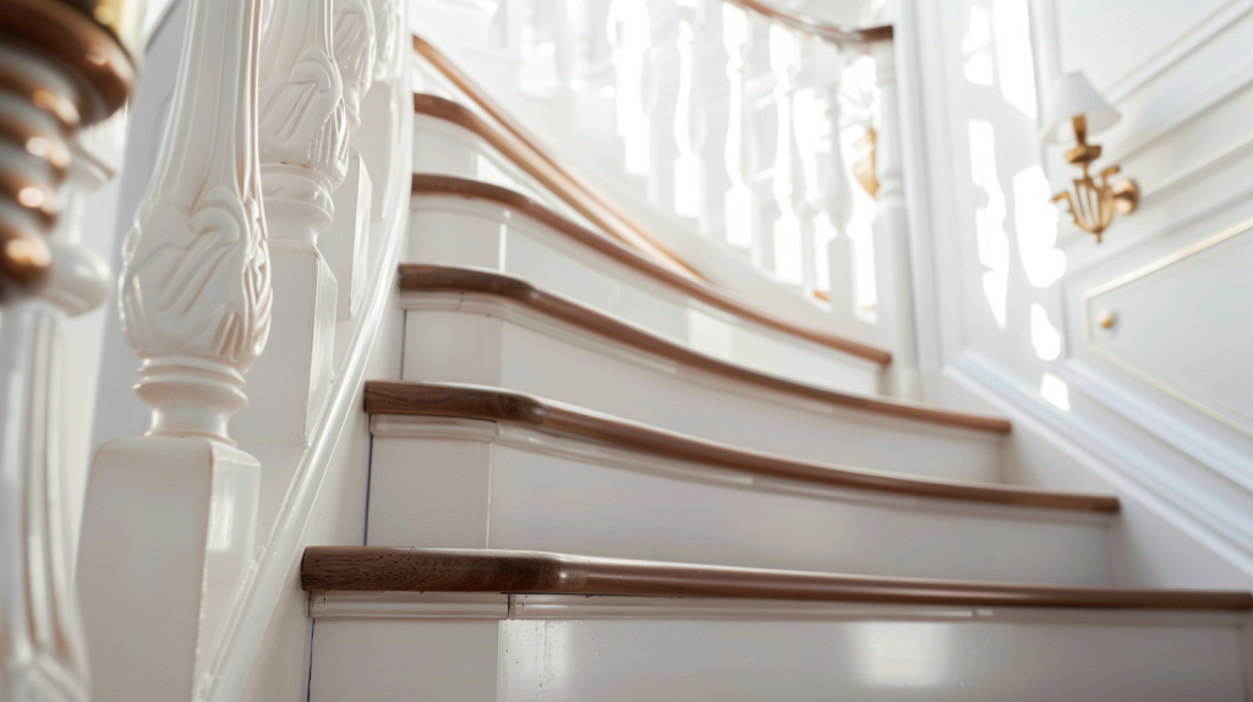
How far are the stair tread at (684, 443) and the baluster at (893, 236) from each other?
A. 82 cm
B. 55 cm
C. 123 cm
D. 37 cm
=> C
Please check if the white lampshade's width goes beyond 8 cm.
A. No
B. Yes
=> B
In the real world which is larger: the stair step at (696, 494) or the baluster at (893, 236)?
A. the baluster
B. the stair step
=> B
